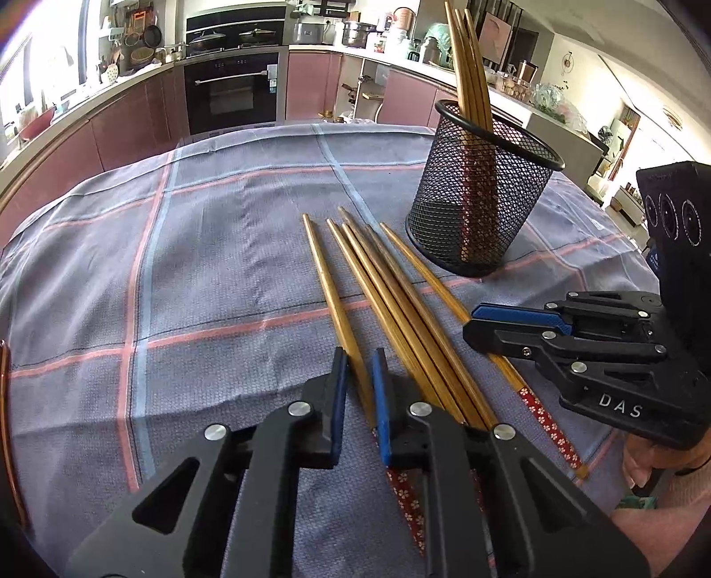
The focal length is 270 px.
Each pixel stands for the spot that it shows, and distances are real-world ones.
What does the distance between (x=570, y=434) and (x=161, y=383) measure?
0.231 metres

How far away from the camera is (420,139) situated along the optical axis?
1.014ft

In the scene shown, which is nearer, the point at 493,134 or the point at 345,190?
the point at 493,134

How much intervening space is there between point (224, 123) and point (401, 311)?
241.2 centimetres

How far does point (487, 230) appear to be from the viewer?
0.506ft

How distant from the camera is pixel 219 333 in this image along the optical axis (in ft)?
0.414

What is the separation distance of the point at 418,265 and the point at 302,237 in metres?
0.079

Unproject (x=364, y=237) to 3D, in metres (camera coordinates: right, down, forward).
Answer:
(0.004, -0.034, 0.185)

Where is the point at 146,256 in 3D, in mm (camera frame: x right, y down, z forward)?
(-145, -21, 146)

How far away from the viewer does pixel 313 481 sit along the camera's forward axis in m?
0.092

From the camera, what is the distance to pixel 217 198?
191mm

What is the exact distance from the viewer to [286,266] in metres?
0.161

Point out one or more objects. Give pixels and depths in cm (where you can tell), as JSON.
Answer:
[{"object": "oven", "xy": [231, 94], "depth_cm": 159.2}, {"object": "black mesh cup", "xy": [479, 200]}, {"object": "grey-blue cloth", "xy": [200, 266], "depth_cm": 14.9}]

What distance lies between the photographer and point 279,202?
199 mm

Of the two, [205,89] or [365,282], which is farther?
[205,89]

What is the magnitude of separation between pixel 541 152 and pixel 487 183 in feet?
0.225

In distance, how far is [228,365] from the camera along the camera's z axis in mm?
118

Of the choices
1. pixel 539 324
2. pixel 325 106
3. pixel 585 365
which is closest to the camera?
pixel 585 365
